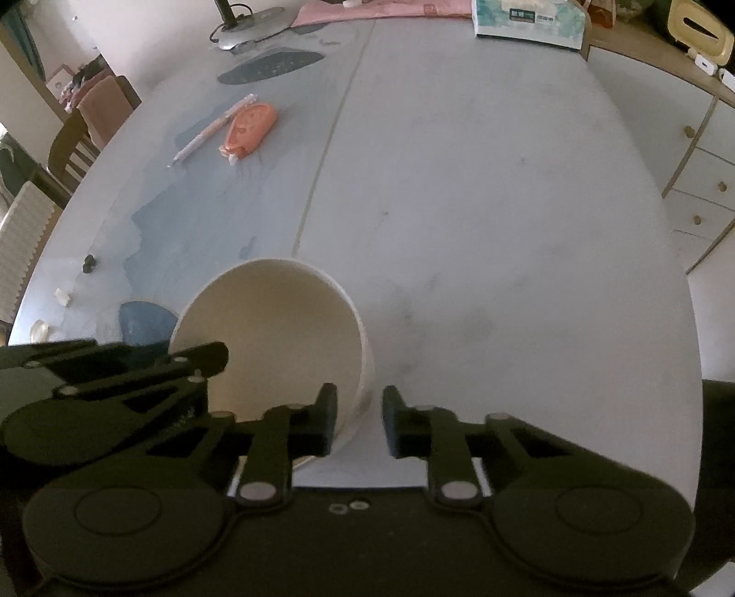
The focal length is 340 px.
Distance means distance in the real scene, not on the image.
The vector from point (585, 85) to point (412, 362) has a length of 0.396 meters.
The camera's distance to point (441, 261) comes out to 0.221 meters.
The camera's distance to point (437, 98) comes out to 0.294 meters.
